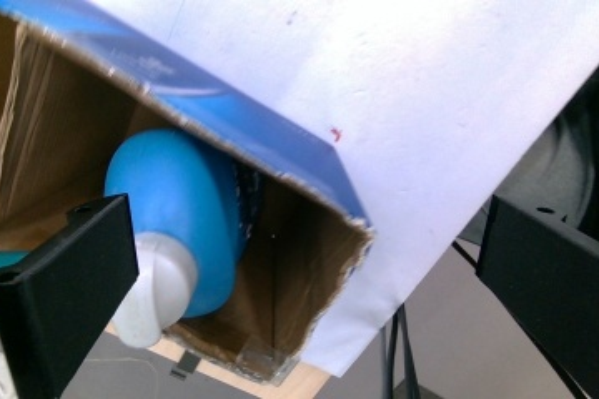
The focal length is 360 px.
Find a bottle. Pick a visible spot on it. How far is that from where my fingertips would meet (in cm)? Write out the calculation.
Where the fingertips would meet: pixel (306, 205), depth: about 11.2 cm
Bottle: pixel (172, 225), depth: about 13.5 cm
Ahead = object depth - fingertip depth = 13.5 - 11.2 = 2.3 cm
Right of the fingertips: about -4.8 cm
Down from the fingertips: about 0.8 cm
Total distance = sqrt(ahead^2 + right^2 + down^2) = sqrt(2.3^2 + (-4.8)^2 + 0.8^2) = 5.4 cm
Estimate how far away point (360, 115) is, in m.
0.293
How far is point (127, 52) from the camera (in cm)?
17.4
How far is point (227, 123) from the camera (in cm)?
15.7
